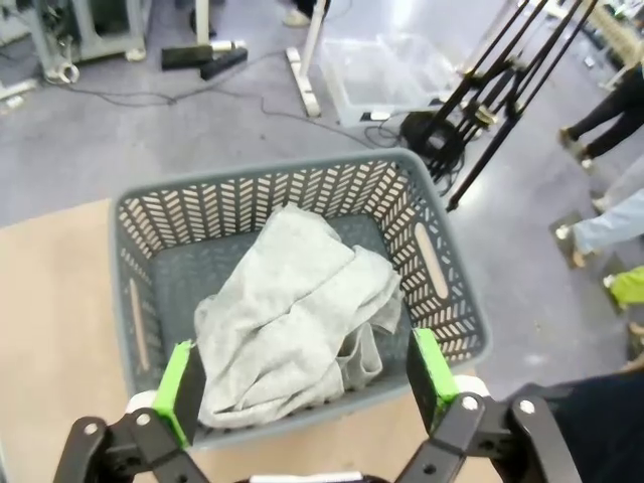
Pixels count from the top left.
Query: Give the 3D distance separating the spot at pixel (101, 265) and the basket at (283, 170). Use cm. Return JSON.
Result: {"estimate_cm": 24.6}
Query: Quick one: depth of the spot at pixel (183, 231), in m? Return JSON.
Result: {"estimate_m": 0.378}
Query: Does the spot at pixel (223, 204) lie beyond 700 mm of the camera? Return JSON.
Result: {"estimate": false}
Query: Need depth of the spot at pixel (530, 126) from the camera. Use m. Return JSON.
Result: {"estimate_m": 2.073}
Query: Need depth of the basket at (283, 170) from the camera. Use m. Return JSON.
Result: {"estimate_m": 0.334}
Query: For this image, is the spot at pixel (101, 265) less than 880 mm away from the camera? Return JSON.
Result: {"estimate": true}
